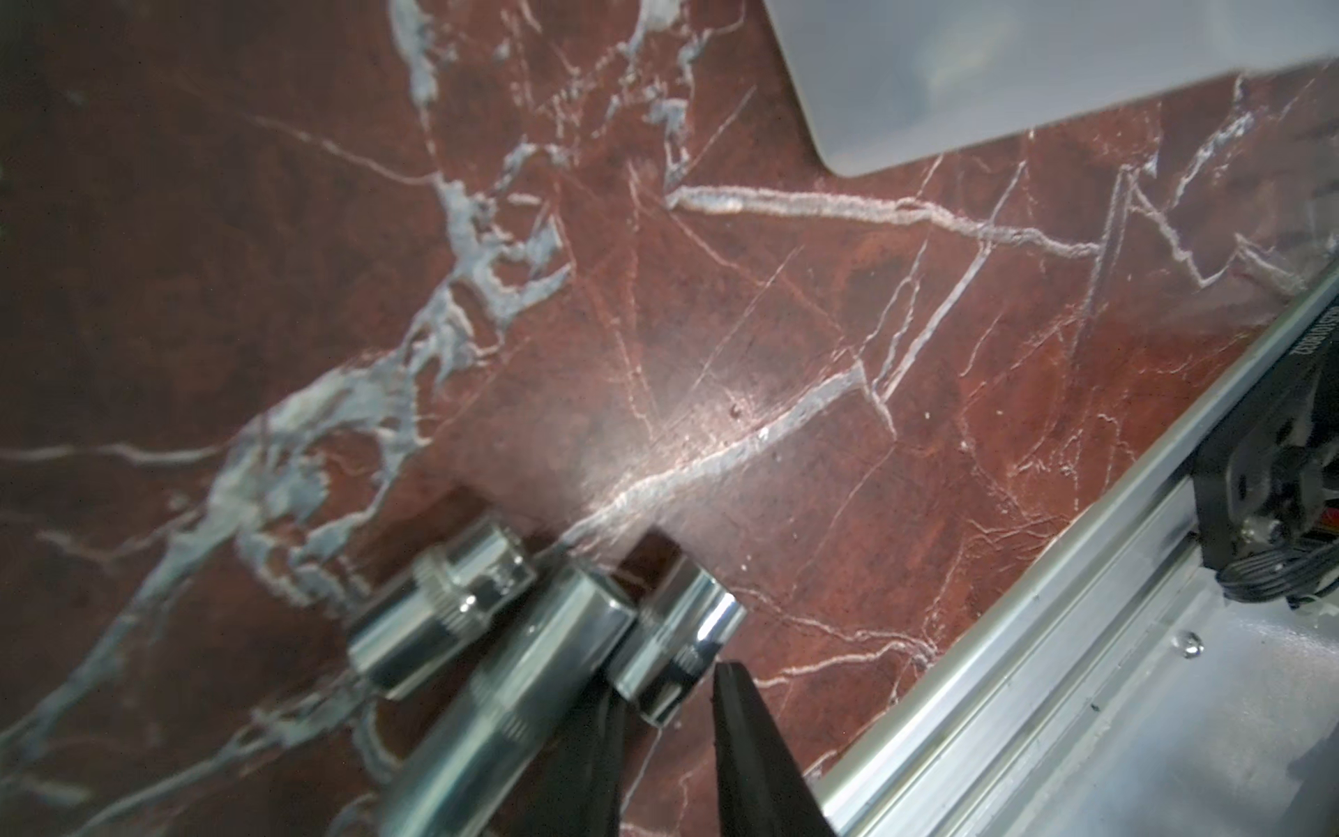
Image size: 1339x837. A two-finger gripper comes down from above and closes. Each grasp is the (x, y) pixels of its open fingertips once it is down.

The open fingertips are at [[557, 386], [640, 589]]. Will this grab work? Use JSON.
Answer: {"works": false, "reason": "slips"}

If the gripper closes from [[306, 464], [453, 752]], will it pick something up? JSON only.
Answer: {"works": true}

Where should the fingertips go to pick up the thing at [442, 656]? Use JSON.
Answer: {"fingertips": [[418, 464], [523, 660]]}

